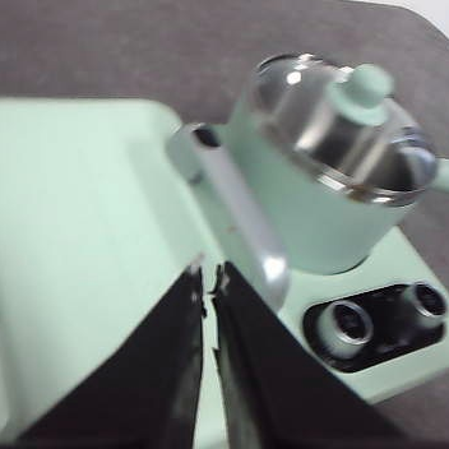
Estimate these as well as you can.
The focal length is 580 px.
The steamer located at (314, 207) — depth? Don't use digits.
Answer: thirty-nine centimetres
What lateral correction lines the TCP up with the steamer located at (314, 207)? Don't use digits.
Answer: right seven centimetres
